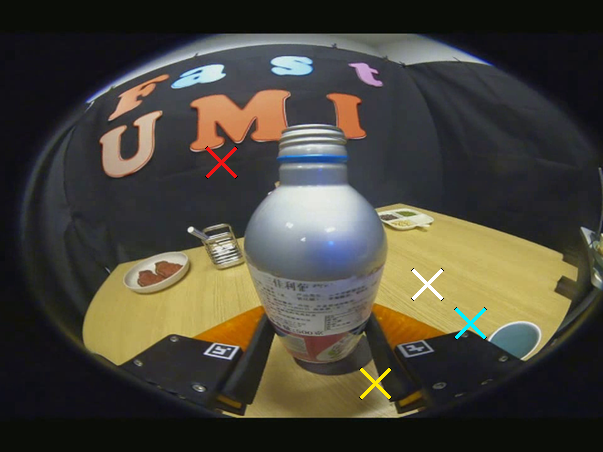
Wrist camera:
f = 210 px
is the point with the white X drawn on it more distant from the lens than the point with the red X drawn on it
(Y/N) N
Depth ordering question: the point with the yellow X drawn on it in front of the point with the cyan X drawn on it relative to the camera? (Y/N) Y
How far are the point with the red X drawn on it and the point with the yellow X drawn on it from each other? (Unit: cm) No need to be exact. 61 centimetres
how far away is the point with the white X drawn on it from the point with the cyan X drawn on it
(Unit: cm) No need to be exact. 11 centimetres
